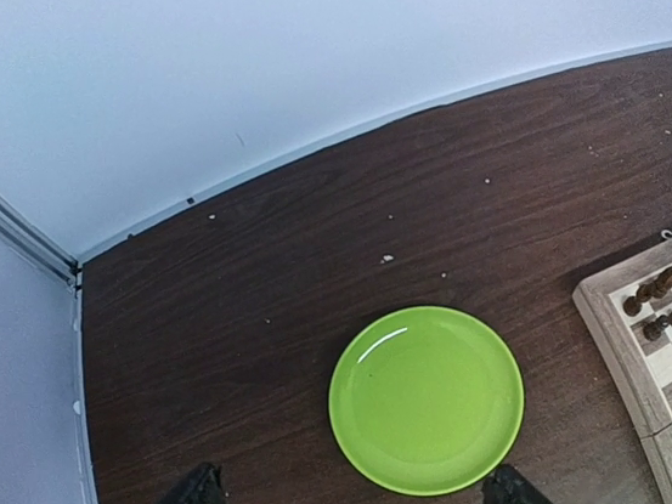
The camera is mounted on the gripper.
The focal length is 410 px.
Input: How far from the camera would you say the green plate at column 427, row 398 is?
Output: 11.8 inches or so.
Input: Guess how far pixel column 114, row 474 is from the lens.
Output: About 12.7 inches from the camera.
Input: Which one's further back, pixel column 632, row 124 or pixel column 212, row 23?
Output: Pixel column 632, row 124, by depth.
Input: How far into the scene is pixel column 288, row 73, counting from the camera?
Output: Around 16.7 inches.
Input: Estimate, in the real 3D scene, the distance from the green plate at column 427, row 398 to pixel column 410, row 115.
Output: Straight line: 13.3 inches.
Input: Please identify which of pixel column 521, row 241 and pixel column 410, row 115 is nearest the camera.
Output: The closer one is pixel column 521, row 241.
